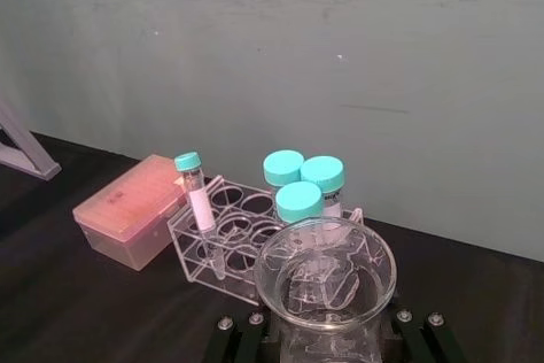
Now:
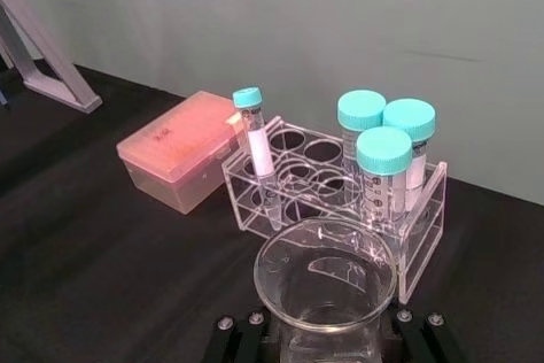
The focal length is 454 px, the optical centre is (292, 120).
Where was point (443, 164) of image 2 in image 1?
[359, 210]
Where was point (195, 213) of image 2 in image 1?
[148, 269]
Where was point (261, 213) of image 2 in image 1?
[206, 264]
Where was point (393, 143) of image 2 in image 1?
[305, 195]
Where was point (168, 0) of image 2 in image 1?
[127, 67]
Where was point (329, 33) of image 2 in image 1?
[277, 93]
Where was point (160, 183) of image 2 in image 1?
[113, 243]
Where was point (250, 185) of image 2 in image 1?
[195, 240]
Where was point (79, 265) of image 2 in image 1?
[36, 328]
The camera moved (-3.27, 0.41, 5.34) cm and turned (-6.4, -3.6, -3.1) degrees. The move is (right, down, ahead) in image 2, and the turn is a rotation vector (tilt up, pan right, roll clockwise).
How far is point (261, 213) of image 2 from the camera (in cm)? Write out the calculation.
Match in image 1: (206, 264)
Lens distortion: small
Corrected for the turn = (206, 264) rotated by (6.4, 3.6, 3.1) degrees = (231, 205)
Parallax in x = 231 - 261 = -30 px
Pixels from centre = 231 - 292 = -61 px
Depth = (focal length · move right - pixels from centre · move ahead) / parallax = (454 · (-3.27) - (-61) · 5.34) / (-30) = (-1484.58 - (-325.74)) / (-30) = -1158.84 / (-30) = 38.6 cm
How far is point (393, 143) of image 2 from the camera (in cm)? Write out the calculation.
Match in image 1: (305, 195)
Lens distortion: small
Corrected for the turn = (305, 195) rotated by (6.4, 3.6, 3.1) degrees = (331, 145)
Parallax in x = 331 - 393 = -62 px
Pixels from centre = 331 - 292 = 39 px
Depth = (focal length · move right - pixels from centre · move ahead) / parallax = (454 · (-3.27) - 39 · 5.34) / (-62) = (-1484.58 - 208.26) / (-62) = -1692.84 / (-62) = 27.3 cm
